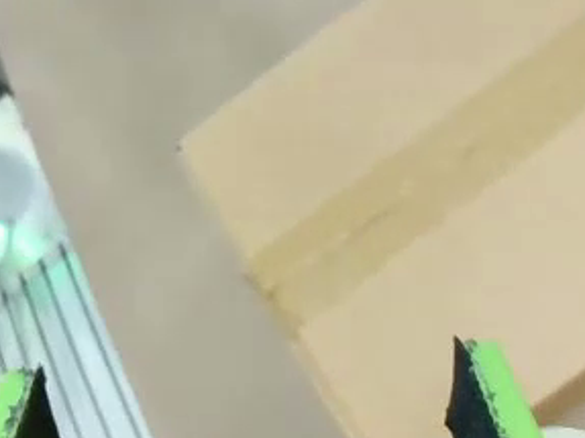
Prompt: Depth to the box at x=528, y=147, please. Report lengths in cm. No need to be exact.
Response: Close to 36 centimetres.

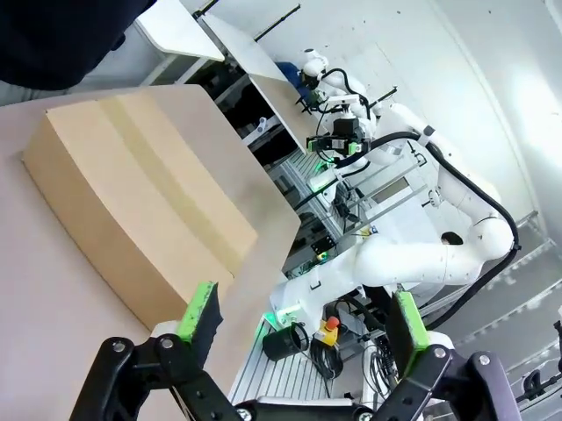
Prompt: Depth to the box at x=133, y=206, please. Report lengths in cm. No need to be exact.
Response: Close to 38 centimetres.

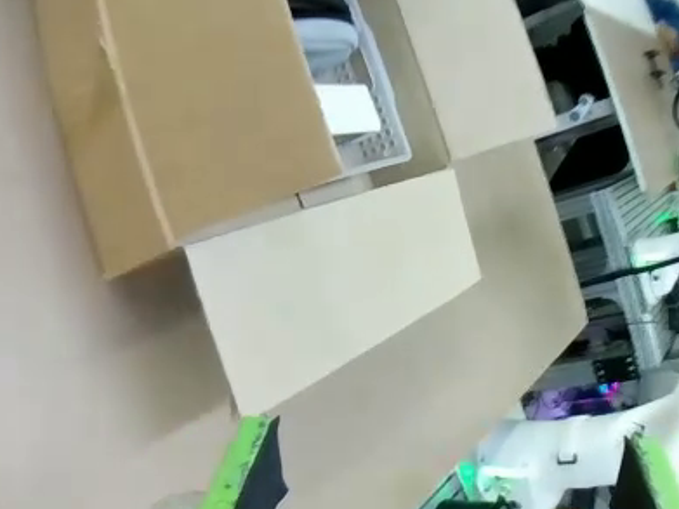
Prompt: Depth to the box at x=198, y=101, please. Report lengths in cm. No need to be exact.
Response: Close to 36 centimetres.

